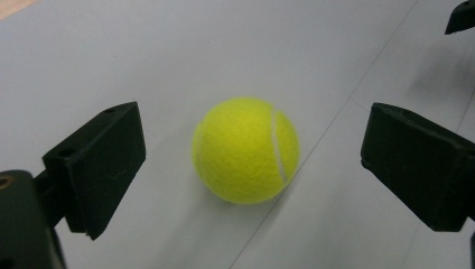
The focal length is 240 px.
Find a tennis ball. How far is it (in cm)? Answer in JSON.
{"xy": [244, 148], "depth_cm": 12.5}
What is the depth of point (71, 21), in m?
0.231
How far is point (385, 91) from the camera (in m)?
0.231
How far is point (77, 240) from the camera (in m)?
0.154
